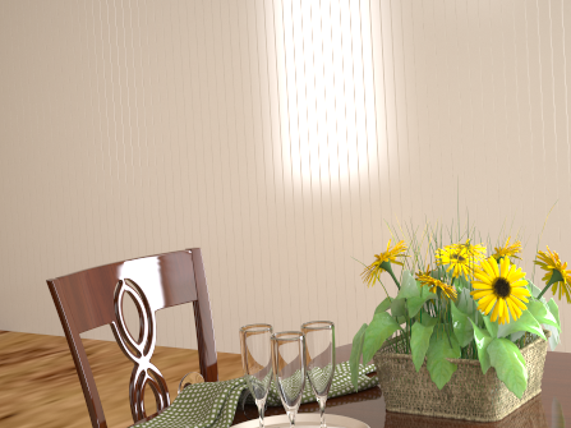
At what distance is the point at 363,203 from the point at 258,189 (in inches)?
22.5

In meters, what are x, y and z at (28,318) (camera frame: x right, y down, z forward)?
(-1.38, 0.56, 6.24)

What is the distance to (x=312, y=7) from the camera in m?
4.93

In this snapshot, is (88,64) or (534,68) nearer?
(534,68)

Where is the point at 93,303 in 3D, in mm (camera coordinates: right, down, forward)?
(-297, 138, 1791)

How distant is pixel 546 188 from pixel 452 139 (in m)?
0.45

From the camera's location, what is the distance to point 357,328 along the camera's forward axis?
4988 millimetres

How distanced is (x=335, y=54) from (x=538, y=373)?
344 centimetres

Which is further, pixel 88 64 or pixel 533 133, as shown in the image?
pixel 88 64

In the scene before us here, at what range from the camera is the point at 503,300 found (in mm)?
1408

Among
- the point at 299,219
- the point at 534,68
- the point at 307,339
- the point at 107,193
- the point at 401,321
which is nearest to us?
the point at 307,339

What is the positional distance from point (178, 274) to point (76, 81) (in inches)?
160

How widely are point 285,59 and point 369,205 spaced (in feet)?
2.52

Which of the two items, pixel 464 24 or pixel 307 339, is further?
pixel 464 24

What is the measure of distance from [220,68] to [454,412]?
391cm

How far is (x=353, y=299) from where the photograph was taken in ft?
16.3

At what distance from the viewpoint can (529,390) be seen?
5.25 ft

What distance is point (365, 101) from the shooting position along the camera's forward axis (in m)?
4.82

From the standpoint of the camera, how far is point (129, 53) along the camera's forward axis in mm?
5587

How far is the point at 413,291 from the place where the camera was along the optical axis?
1.49 metres

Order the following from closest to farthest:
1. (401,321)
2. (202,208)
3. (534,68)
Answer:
(401,321) → (534,68) → (202,208)

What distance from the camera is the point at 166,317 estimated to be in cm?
565

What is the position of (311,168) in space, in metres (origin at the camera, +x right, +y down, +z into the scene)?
(0.12, -0.21, 5.03)
